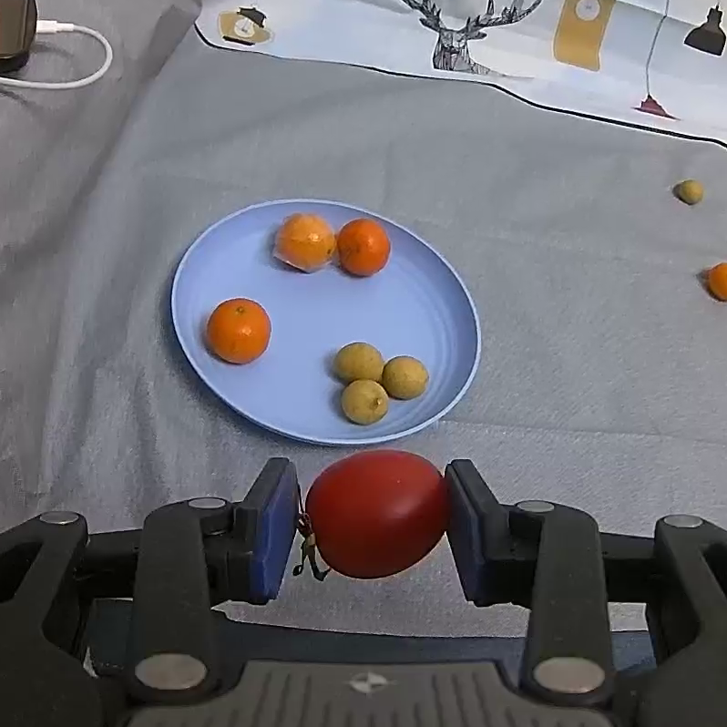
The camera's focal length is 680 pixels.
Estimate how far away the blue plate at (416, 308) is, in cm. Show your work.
Actual size ~ 19.6 cm
Opposite edges: (186, 253), (464, 392)
Apparent size = sqrt((464 - 186)**2 + (392 - 253)**2) = 311 px
Distance from the camera = focal length * actual size / apparent size = 680 * 19.6 / 311 = 42.9 cm
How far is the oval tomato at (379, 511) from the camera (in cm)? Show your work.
Actual size ~ 2.7 cm
Opposite edges: (362, 451), (397, 572)
Apparent size = sqrt((397 - 362)**2 + (572 - 451)**2) = 126 px
Distance from the camera = focal length * actual size / apparent size = 680 * 2.7 / 126 = 14.6 cm
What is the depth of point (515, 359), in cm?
46.3
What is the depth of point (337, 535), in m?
0.133
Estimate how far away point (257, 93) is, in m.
0.587
